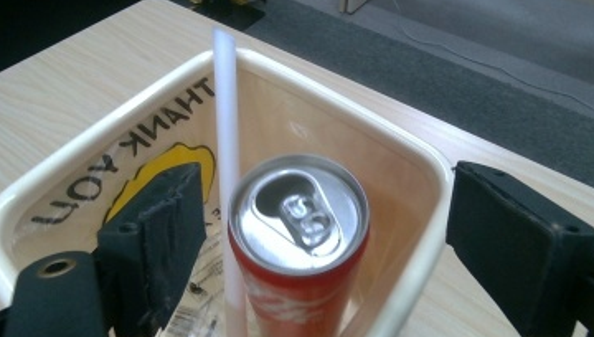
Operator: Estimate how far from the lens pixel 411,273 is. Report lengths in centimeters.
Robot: 13.1 cm
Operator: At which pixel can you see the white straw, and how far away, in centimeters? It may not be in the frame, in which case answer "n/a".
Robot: 226,164, 19.9 cm
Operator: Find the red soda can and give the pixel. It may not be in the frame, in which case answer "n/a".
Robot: 302,245
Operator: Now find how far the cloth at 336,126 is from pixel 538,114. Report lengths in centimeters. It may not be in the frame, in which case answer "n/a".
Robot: n/a
